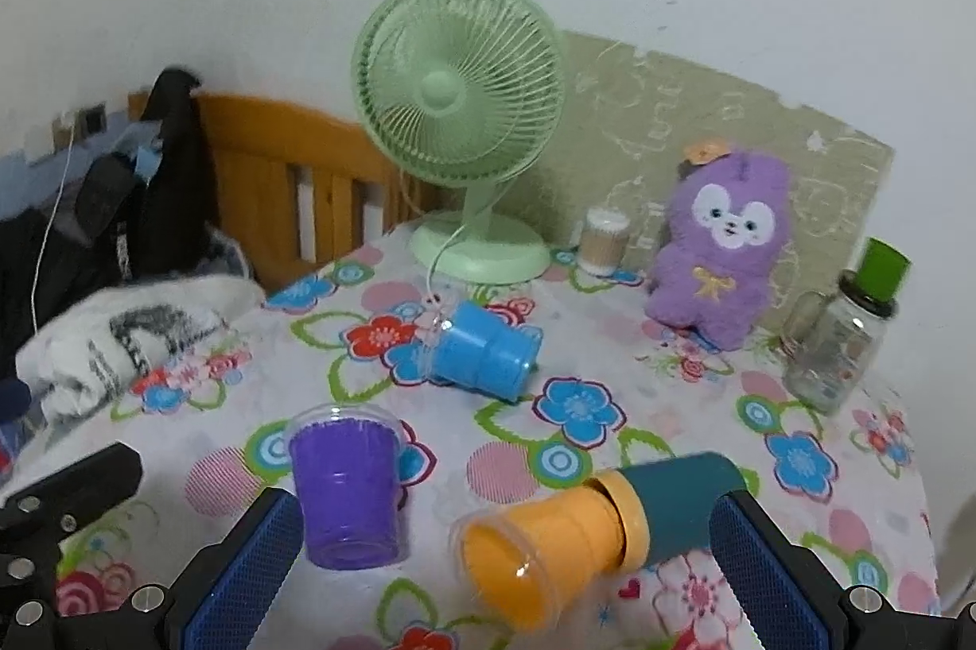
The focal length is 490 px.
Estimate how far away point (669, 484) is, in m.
0.277
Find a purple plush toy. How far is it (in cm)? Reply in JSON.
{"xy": [728, 213], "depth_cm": 46.2}
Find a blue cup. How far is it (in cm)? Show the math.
Pixel: (476, 350)
Opposite edges: (431, 334), (534, 365)
Apparent span = √((534 − 431)² + (365 − 334)²) = 108 px
Actual span ≈ 8.1 cm
Depth = focal length × actual span / apparent span = 490 × 8.1 / 108 = 36.8 cm
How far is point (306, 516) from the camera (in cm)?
24.0
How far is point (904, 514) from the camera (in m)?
0.339
